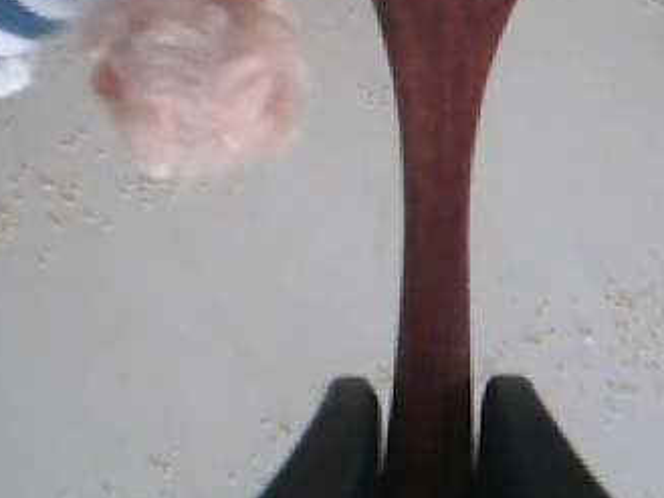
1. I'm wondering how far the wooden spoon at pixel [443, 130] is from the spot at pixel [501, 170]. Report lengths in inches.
8.5 in
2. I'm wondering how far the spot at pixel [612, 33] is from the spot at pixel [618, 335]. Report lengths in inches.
3.9 in
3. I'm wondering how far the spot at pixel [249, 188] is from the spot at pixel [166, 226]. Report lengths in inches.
1.1 in
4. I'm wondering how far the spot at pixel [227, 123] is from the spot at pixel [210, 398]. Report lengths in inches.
5.4 in
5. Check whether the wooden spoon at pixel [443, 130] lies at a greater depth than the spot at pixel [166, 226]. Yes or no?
no
